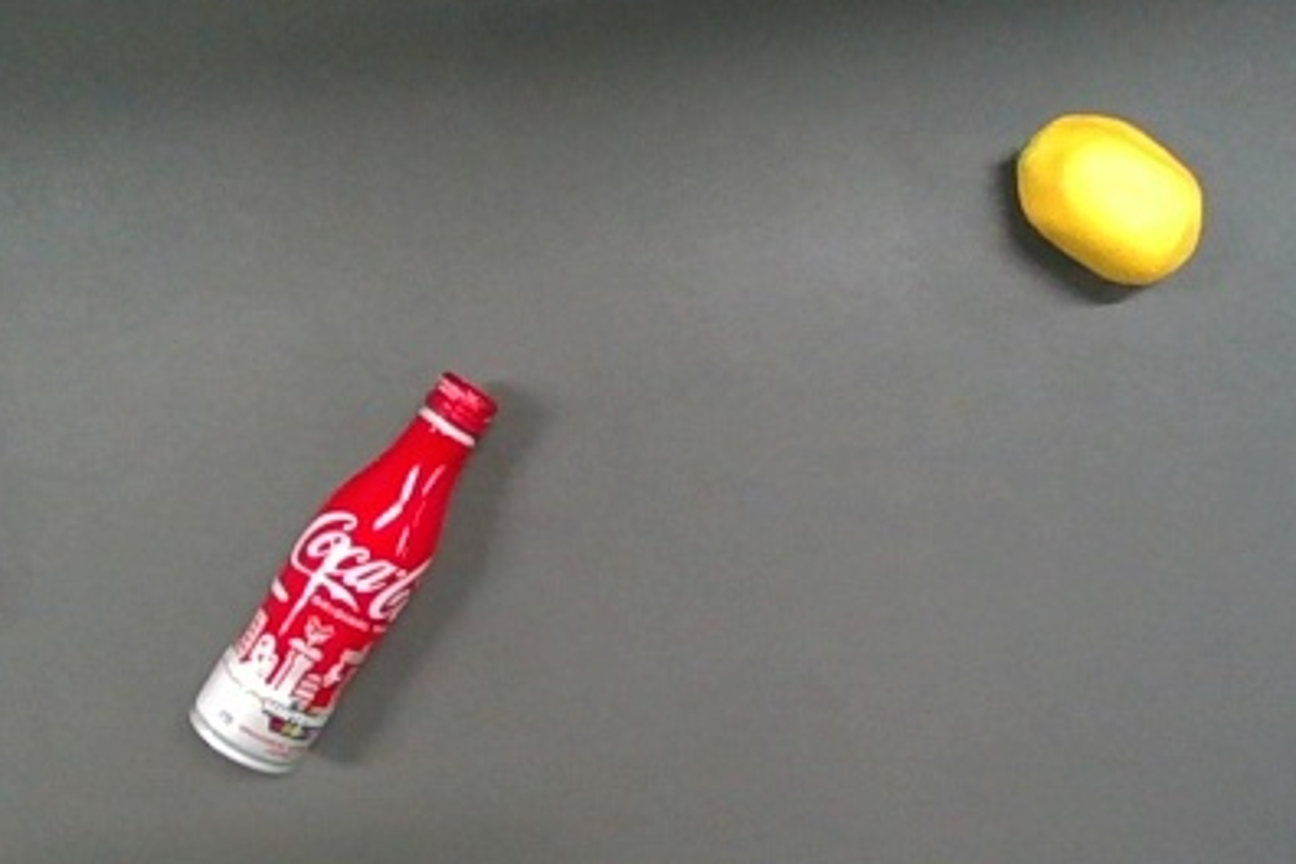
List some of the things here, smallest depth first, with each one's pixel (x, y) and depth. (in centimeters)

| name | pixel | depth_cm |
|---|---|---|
| yellow lemon | [1101, 188] | 50.7 |
| red coca-cola bottle | [361, 558] | 53.3 |

